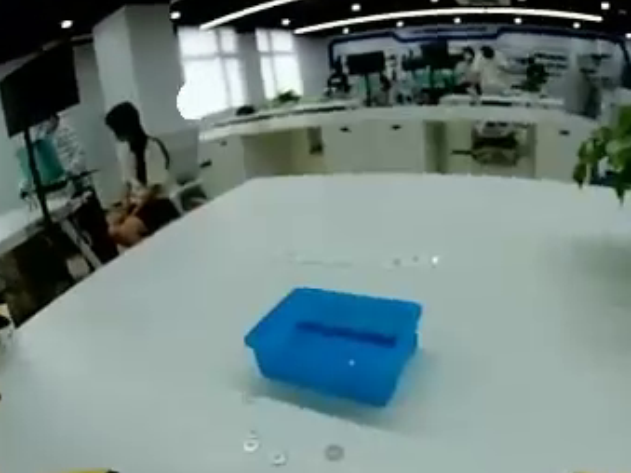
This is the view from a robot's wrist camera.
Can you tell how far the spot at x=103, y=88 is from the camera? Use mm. Approx. 3750 mm
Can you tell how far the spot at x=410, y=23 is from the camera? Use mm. Approx. 4919 mm
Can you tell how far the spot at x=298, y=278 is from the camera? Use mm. Approx. 595 mm
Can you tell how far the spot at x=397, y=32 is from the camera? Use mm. Approx. 5044 mm
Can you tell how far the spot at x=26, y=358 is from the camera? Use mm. Approx. 479 mm
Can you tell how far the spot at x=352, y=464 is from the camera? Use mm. Approx. 292 mm
